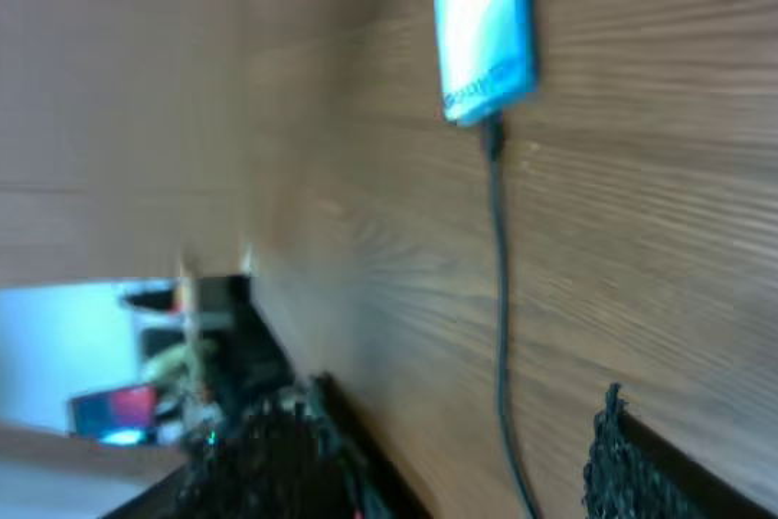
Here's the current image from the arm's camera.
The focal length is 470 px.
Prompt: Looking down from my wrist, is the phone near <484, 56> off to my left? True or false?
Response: False

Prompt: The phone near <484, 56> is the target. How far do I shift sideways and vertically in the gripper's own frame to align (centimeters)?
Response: 1.6 cm right, 6.5 cm up

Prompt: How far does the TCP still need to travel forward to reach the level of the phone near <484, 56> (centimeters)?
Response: 19.8 cm

